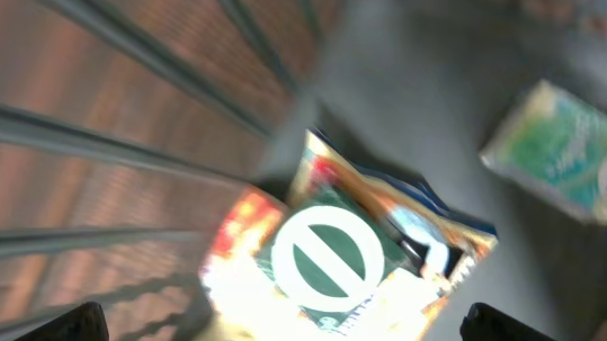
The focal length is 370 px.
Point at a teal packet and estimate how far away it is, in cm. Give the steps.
Pixel: (562, 149)
Edges: (542, 197), (594, 108)
Size in pixels = √((594 − 542)² + (197 − 108)²) = 103 px
Actual size ≈ 5.6 cm
Distance = focal length × actual size / size in pixels = 370 × 5.6 / 103 = 20.1 cm
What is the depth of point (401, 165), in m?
0.249
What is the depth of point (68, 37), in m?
0.095
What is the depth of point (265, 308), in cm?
22.7
